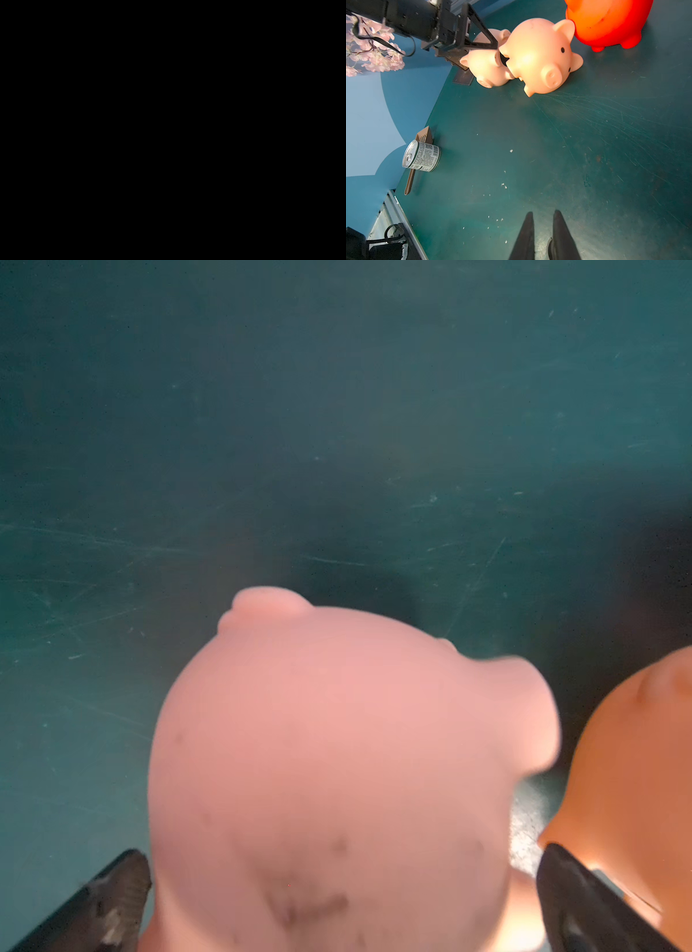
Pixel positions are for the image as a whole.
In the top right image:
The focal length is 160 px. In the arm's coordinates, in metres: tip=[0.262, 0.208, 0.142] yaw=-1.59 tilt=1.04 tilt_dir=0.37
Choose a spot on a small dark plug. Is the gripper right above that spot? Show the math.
Small dark plug: pixel (549, 248)
Going straight down, the gripper lands at: (598, 221)
Offset right in the picture ≈ -0.069 m
Offset up in the picture ≈ -0.031 m
Picture right, in the arm's axes = (cos(yaw), sin(yaw)) = (cos(-1.59), sin(-1.59)) = (-0.019, -1.000)
Picture up, in the arm's axes = (-sin(yaw), cos(yaw)) = (1.000, -0.019)
Move = offset right × picture right + offset up × picture up = -0.069 × (-0.019, -1.000) + (-0.031) × (1.000, -0.019) = (-0.030, 0.070) m
Goal = tip + move = (0.262, 0.208) + (-0.030, 0.070) = (0.232, 0.278) m
Distance to move = √((-0.030)² + 0.070²) = 0.076 m
Lined up (within 0.02 m)? 0.076 ≥ 0.02, so no
